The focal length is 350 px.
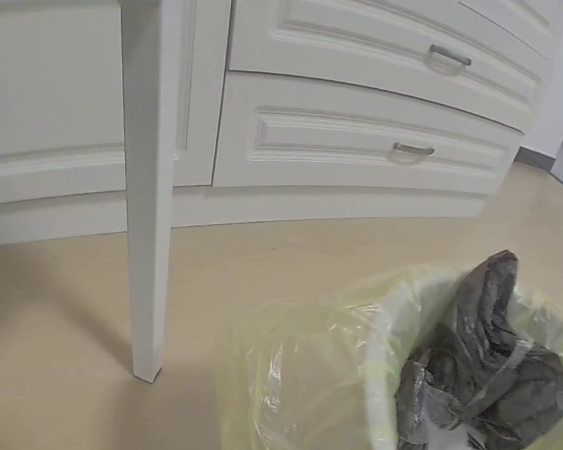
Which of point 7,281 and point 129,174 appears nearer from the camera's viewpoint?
point 129,174

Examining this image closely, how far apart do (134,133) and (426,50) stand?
1.885 feet

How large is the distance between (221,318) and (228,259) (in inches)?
5.06

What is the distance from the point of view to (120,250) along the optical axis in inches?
19.74

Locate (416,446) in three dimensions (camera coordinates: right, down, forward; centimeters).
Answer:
(9.0, 12.4, 18.7)

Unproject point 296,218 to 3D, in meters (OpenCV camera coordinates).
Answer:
(0.030, -0.013, 0.696)

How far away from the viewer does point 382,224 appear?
78.9 cm

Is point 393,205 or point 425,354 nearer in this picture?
point 425,354

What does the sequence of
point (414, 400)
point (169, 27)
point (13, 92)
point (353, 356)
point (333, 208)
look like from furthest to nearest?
point (333, 208)
point (13, 92)
point (414, 400)
point (169, 27)
point (353, 356)

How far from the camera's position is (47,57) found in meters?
0.34

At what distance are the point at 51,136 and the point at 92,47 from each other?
13.0 centimetres

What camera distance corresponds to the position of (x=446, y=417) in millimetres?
194

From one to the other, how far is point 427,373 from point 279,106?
1.419 ft

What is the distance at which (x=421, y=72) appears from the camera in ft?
2.01

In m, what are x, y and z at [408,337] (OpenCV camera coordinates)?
(0.067, 0.054, 0.178)

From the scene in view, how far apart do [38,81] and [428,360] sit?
1.581 feet

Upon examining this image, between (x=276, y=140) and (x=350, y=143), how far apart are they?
14.7 centimetres

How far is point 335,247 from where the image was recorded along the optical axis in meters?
0.66

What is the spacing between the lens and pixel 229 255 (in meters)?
0.56

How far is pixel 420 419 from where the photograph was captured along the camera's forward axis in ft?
0.64

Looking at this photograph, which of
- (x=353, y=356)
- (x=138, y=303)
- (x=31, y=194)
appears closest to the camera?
(x=353, y=356)

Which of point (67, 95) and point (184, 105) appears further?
point (184, 105)

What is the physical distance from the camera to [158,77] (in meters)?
0.18
